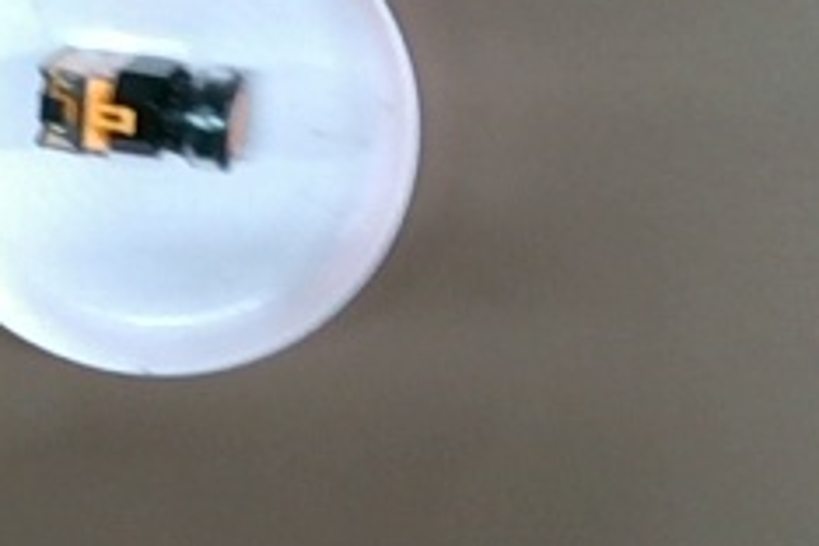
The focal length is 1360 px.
Would the centre of the photo get closer to the orange switch if the orange switch were nudged slightly leftward?
Answer:
No.
Would the centre of the photo get closer to the small pink plate near (285, 267) if the small pink plate near (285, 267) were nudged slightly leftward?
Answer:
No.
If the orange switch is the target, which direction of camera turn would correct the aim, right or left?
Answer:
Left.
